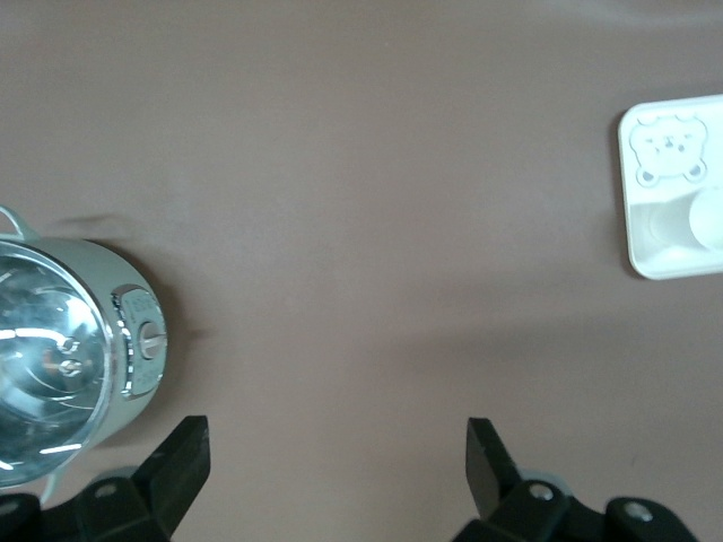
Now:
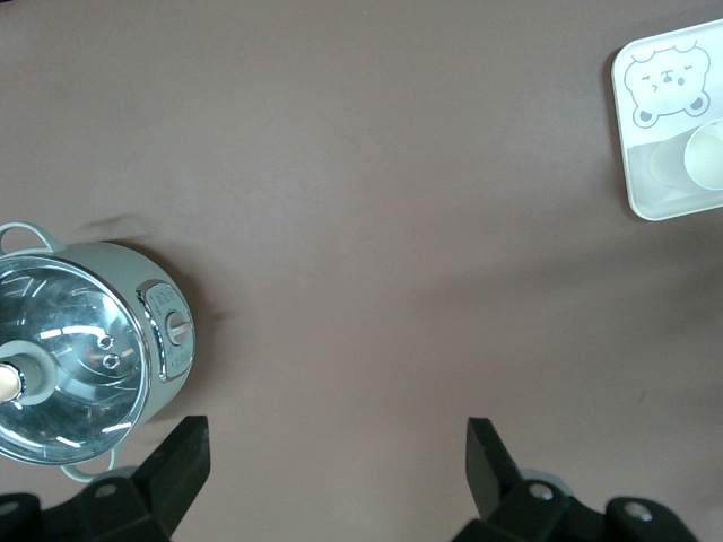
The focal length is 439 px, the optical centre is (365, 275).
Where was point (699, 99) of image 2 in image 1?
[697, 167]
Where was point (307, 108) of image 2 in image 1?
[319, 129]
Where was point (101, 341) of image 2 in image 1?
[62, 344]
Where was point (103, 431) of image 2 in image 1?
[42, 453]
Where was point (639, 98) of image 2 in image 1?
[643, 159]
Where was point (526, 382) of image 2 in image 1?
[517, 435]
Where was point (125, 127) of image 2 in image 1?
[125, 124]
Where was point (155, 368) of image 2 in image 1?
[119, 383]
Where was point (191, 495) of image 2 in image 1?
on the gripper
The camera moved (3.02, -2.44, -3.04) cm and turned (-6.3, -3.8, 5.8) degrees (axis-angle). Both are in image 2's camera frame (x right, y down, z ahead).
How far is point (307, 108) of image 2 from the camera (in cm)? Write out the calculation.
In image 1: (319, 129)
Lens distortion: small
Without the rotation = (319, 129) rotated by (6.3, 3.8, -5.8) degrees = (329, 78)
Shift in y = 78 − 108 = -30 px
Pixels from centre = 78 − 275 = -197 px
Depth = (focal length × move down − pixels from centre × move ahead) ÷ shift = (439 × (-2.44) − (-197) × (-3.04)) ÷ (-30) = (-1071.16 − 598.88) ÷ (-30) = -1670.04 ÷ (-30) = 55.7 cm
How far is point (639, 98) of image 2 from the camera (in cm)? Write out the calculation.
In image 1: (643, 159)
Lens distortion: small
Without the rotation = (643, 159) rotated by (6.3, 3.8, -5.8) degrees = (681, 67)
Shift in x = 681 − 639 = 42 px
Pixels from centre = 681 − 365 = 316 px
Depth = (focal length × move right − pixels from centre × move ahead) ÷ shift = (439 × 3.02 − 316 × (-3.04)) ÷ 42 = (1325.78 − (-960.64)) ÷ 42 = 2286.42 ÷ 42 = 54.4 cm
